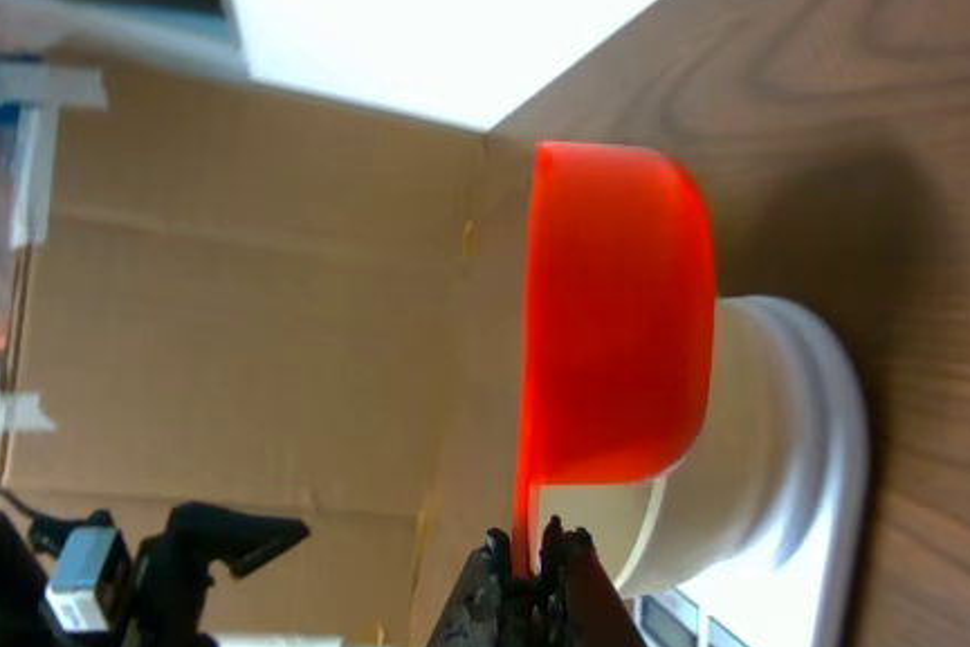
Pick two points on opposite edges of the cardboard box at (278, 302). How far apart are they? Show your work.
Physical span ~ 78.9 cm
Opposite edges: (223, 627), (313, 103)
Span in pixels = sqrt((313 - 223)**2 + (627 - 103)**2) = 532 px
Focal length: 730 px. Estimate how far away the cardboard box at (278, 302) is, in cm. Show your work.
Distance = focal length * physical span / span in pixels = 730 * 78.9 / 532 = 108.3 cm
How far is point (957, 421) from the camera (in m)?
0.271
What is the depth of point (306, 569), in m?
1.115
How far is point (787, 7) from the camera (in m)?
0.410
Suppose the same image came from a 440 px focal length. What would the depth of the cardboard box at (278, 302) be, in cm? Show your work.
Distance = focal length * physical span / span in pixels = 440 * 78.9 / 532 = 65.3 cm
